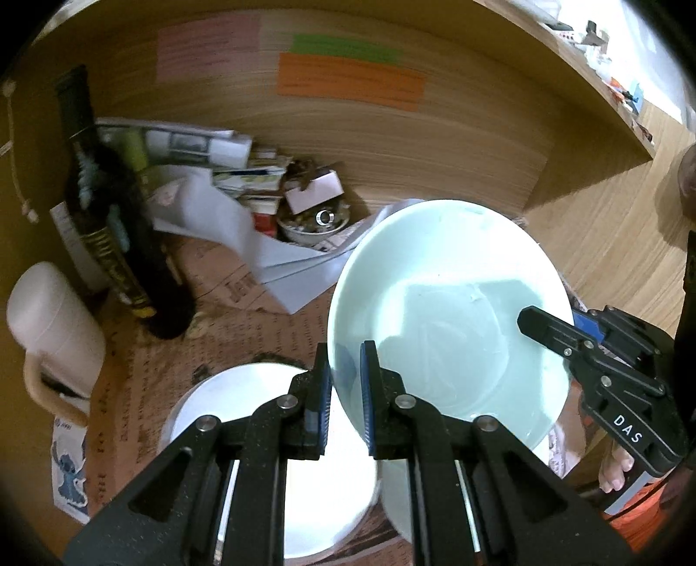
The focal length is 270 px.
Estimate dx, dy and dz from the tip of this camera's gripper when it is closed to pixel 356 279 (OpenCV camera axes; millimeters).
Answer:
(5, -35, -10)

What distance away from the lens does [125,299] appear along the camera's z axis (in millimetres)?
191

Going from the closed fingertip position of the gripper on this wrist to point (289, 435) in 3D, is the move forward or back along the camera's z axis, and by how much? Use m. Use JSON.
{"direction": "back", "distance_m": 0.064}

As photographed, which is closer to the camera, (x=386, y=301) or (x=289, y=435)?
(x=289, y=435)

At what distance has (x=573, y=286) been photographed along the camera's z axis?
370mm

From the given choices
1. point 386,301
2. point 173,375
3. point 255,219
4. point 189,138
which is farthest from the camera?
point 255,219

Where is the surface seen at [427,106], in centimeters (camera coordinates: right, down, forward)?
(12.2, -26.2, 32.9)

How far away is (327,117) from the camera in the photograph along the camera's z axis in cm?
32.9

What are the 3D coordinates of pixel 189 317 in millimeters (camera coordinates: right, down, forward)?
(-180, 42, 267)

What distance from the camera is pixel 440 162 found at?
405mm

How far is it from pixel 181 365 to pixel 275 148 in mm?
311

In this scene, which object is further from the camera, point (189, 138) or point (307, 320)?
point (307, 320)

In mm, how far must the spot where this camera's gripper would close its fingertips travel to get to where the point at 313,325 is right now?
169

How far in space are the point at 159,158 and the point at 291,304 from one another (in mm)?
223

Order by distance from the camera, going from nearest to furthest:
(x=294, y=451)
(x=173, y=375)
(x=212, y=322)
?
(x=294, y=451) → (x=173, y=375) → (x=212, y=322)

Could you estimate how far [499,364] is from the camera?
0.488 feet

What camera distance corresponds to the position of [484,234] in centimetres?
14.5

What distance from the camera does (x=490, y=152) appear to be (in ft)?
1.295

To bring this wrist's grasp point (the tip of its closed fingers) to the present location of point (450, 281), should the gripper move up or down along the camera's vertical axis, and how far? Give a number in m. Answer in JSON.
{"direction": "up", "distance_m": 0.034}

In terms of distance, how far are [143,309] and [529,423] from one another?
32.5 centimetres

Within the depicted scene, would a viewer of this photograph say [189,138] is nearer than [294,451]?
No

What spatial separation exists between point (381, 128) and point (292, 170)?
147 mm

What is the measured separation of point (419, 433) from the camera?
0.201 ft

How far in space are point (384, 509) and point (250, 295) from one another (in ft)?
0.820

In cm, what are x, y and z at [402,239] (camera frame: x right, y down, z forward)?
(2.9, -2.1, 13.6)

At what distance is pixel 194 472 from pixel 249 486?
16mm

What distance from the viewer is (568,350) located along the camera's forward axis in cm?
10.3
